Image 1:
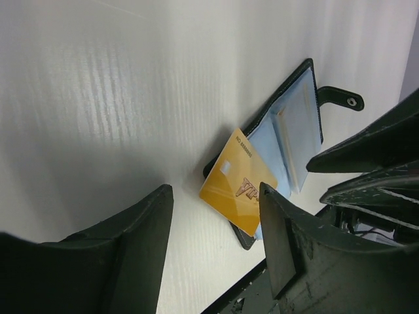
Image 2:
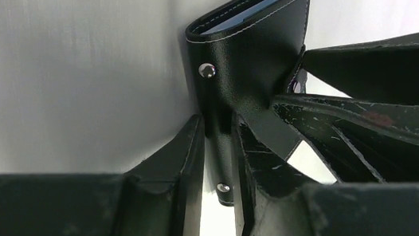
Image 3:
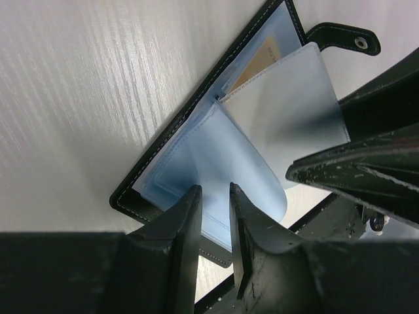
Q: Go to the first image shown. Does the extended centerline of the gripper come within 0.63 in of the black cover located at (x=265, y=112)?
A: No
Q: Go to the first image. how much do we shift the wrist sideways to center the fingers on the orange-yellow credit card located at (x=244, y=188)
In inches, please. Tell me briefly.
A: Something like 0.9 in right.
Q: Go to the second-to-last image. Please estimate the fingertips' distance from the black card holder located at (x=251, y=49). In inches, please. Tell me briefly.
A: Something like 1.5 in.
